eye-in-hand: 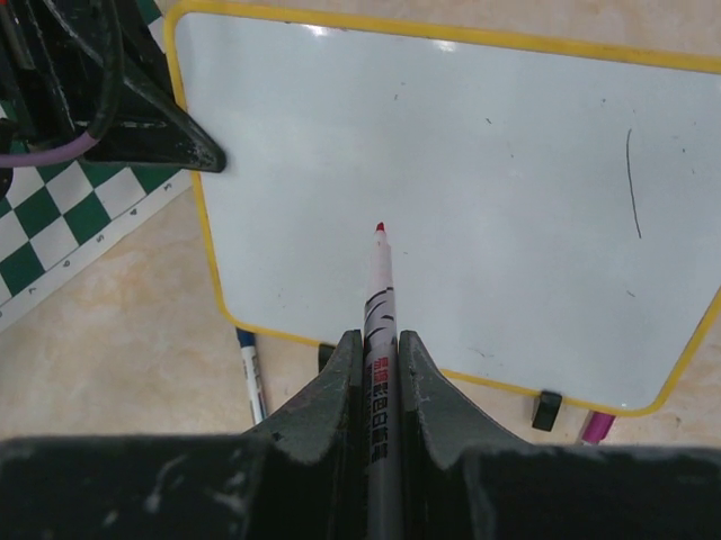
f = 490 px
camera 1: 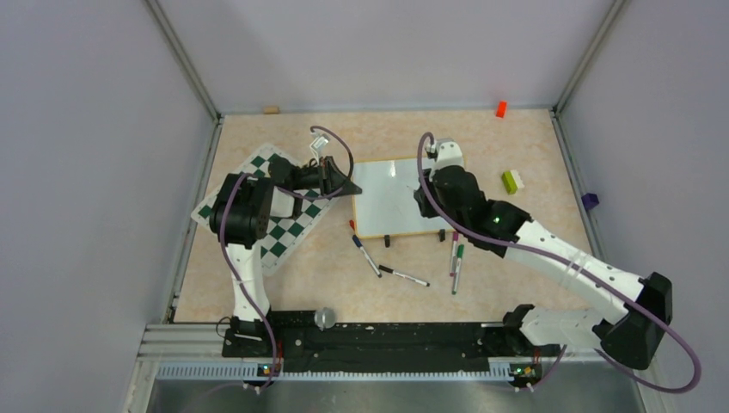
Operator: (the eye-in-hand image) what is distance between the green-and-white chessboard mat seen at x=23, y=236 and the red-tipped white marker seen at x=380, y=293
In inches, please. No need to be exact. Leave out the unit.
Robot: 17
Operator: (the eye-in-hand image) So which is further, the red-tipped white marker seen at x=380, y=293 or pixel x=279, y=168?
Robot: pixel x=279, y=168
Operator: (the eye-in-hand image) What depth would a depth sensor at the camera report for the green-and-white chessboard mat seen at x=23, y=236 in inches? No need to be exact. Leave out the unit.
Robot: 18
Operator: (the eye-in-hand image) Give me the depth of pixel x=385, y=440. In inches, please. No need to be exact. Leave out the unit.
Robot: 4
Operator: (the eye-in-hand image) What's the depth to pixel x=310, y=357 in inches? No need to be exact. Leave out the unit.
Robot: 15
